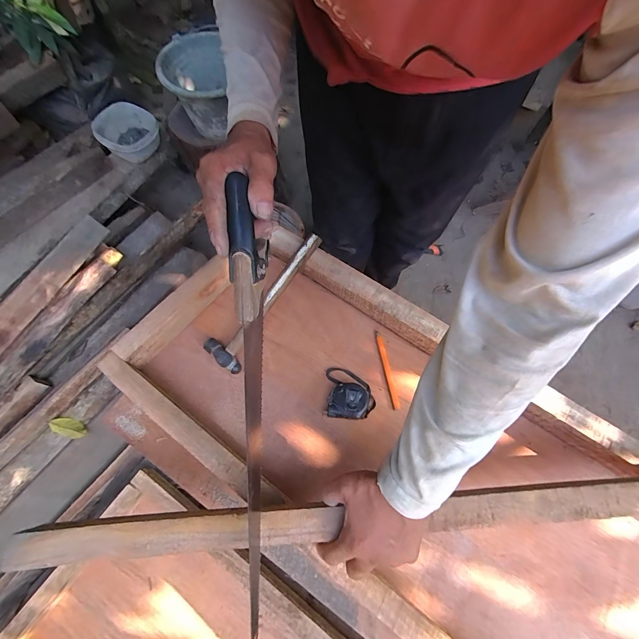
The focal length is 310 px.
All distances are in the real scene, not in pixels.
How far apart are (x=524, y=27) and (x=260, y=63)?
27.6 cm

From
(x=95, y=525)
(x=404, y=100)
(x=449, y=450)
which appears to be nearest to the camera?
(x=449, y=450)

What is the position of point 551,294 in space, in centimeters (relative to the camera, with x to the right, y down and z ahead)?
(16.7, -1.8, 22.3)

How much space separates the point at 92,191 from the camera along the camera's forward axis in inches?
37.19

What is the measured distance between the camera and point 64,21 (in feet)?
3.171

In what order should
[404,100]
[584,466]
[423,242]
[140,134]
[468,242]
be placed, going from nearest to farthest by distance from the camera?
[404,100]
[584,466]
[423,242]
[140,134]
[468,242]

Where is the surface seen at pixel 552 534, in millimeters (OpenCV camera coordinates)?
(358, 330, 476)

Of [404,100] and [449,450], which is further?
[404,100]

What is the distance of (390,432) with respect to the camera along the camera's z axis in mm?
521

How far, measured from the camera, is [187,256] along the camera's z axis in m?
1.027

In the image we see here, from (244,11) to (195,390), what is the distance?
1.693ft

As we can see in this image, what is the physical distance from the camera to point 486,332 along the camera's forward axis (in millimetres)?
268

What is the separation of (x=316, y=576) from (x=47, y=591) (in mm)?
627

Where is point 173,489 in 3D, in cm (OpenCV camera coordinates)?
(-35.9, 41.9, 76.2)

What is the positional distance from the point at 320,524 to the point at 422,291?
911mm

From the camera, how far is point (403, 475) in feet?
1.073

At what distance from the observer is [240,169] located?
12.30 inches

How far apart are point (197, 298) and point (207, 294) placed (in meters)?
0.020

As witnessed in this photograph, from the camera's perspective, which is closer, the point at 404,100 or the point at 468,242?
the point at 404,100

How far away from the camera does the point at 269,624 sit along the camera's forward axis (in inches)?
27.26

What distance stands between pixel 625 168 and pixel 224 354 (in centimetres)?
51.8

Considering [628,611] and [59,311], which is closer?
[628,611]

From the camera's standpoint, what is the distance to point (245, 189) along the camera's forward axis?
302 mm
